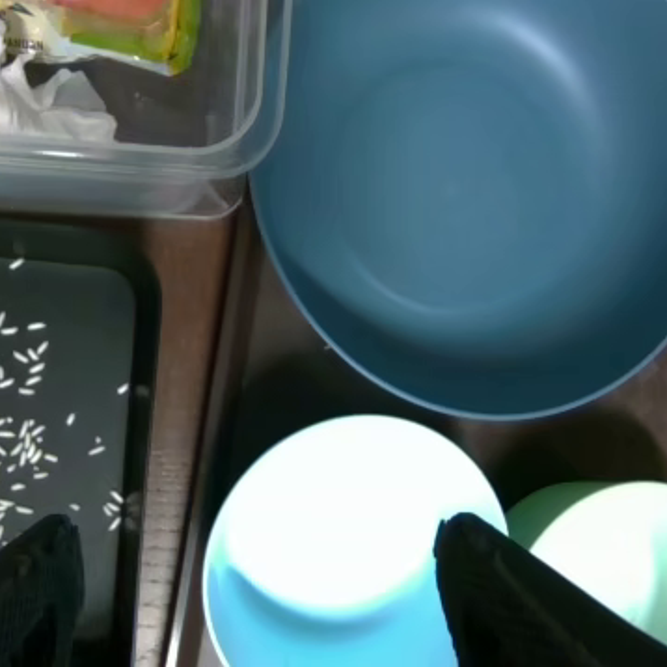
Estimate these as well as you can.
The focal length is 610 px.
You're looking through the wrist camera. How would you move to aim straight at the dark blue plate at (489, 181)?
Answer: right 11.0 cm, up 1.1 cm
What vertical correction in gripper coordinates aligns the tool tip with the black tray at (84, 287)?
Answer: down 2.2 cm
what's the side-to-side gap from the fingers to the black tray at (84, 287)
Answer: left 7.1 cm
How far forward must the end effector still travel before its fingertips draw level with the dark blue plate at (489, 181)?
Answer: 21.5 cm
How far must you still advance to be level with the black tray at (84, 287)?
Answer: 16.5 cm
